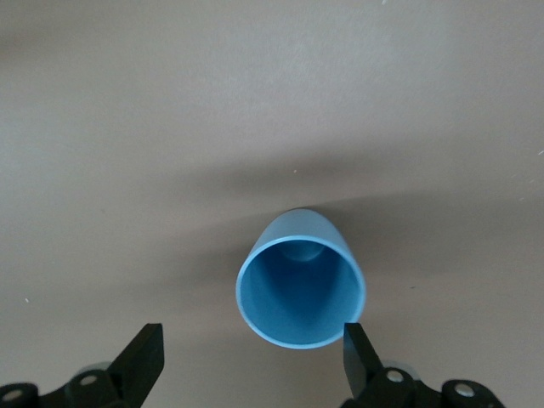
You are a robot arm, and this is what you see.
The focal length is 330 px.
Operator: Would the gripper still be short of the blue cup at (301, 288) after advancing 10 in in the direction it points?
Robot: no
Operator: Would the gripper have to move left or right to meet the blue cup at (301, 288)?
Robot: Pretty sure it's right.
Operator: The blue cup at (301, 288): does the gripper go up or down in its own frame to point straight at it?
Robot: The gripper should go down.
